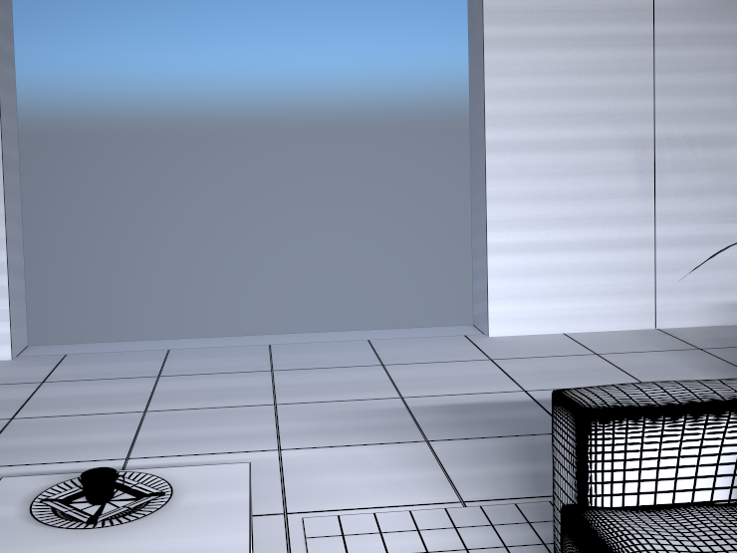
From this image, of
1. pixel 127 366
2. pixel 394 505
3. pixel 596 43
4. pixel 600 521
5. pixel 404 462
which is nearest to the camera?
pixel 600 521

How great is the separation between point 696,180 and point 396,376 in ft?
7.71

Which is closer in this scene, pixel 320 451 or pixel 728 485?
pixel 728 485

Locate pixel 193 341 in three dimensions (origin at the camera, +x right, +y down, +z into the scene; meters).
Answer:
(-1.09, 0.40, 5.52)

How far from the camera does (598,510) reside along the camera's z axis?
7.52ft

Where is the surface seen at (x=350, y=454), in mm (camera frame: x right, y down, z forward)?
(-75, 697, 3553)

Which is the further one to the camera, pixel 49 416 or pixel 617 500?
pixel 49 416

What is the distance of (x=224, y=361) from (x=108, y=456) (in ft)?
4.88

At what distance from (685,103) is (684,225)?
76 centimetres

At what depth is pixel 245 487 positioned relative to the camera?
88.3 inches

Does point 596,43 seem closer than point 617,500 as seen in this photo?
No

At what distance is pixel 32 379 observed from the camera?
471cm

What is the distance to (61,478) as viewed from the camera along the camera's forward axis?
2.31 meters

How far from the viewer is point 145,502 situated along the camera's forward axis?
2096 millimetres

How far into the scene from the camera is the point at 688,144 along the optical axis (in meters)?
5.46

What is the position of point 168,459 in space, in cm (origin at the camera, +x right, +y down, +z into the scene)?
(-79, 72, 352)

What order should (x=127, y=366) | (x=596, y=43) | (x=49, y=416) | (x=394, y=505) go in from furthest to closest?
(x=596, y=43), (x=127, y=366), (x=49, y=416), (x=394, y=505)

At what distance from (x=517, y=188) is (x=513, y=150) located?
23cm

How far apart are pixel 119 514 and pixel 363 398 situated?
2.28 metres

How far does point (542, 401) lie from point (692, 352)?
1311 millimetres

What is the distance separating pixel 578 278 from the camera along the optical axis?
5.50 metres

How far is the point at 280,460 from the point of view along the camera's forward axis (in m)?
3.51

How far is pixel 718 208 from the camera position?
5552mm
